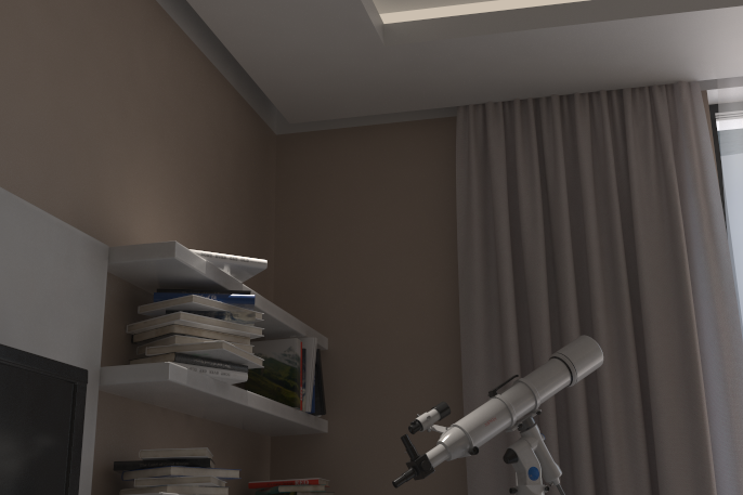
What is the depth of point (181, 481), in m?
2.599
